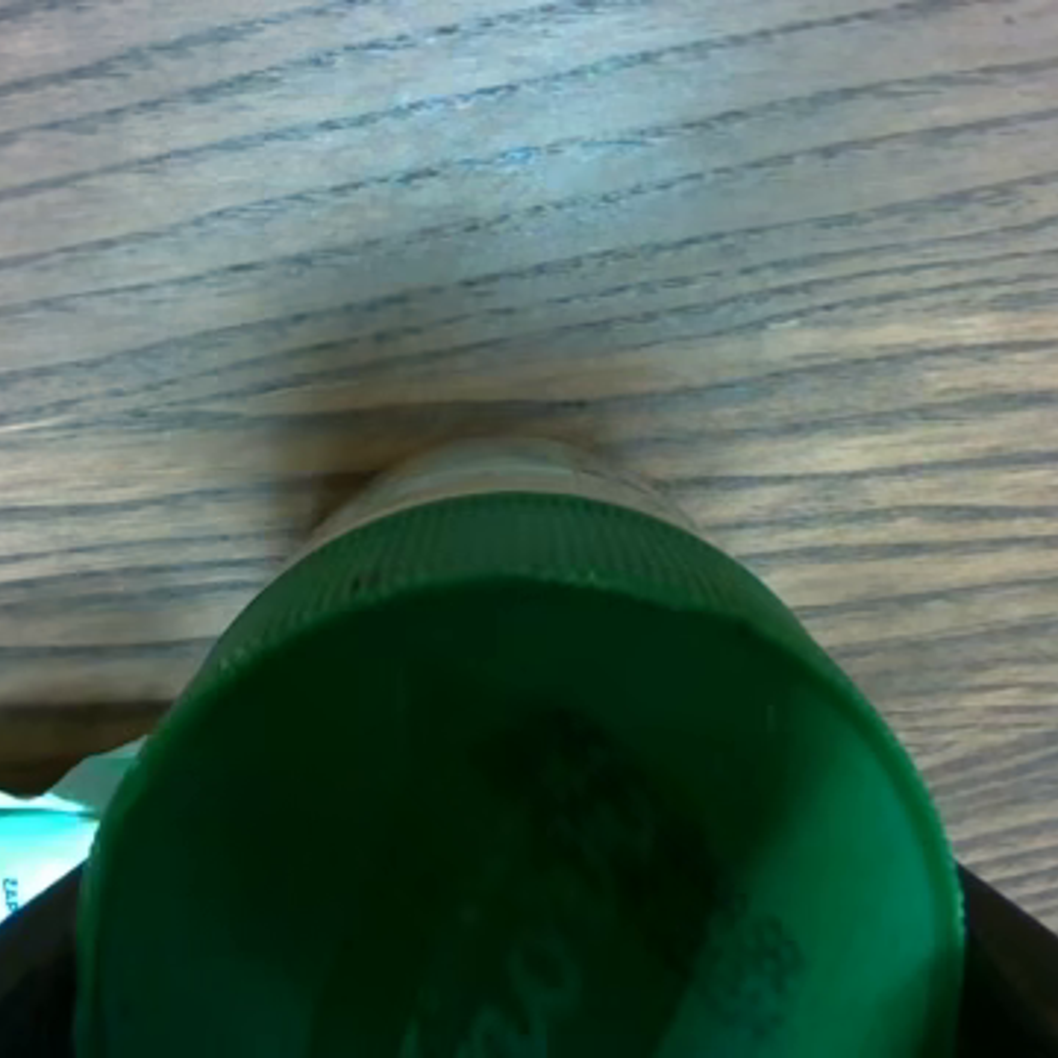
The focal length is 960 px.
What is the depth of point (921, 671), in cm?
15.6
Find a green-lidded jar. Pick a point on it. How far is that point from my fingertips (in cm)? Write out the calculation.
Where the fingertips would meet: pixel (536, 875), depth ≈ 9.5 cm
Green-lidded jar: pixel (524, 821), depth ≈ 6.4 cm
Ahead = object depth - fingertip depth = 6.4 - 9.5 = -3.1 cm
Right of the fingertips ≈ -0.1 cm
Down from the fingertips ≈ -1.5 cm
Total distance = sqrt(ahead^2 + right^2 + down^2) = sqrt((-3.1)^2 + (-0.1)^2 + (-1.5)^2) = 3.4 cm
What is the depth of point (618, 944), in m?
0.06
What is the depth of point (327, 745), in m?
0.06
